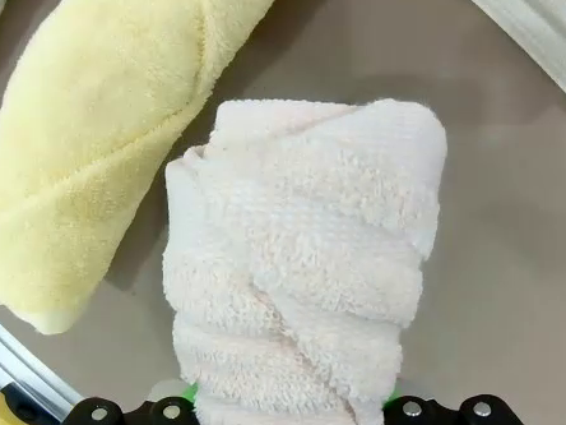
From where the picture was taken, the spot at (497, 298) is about 22.7 centimetres away.
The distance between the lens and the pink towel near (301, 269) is 9.6 centimetres.
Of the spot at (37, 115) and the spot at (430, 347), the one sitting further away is the spot at (430, 347).
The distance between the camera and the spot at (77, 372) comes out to 24.9 centimetres.
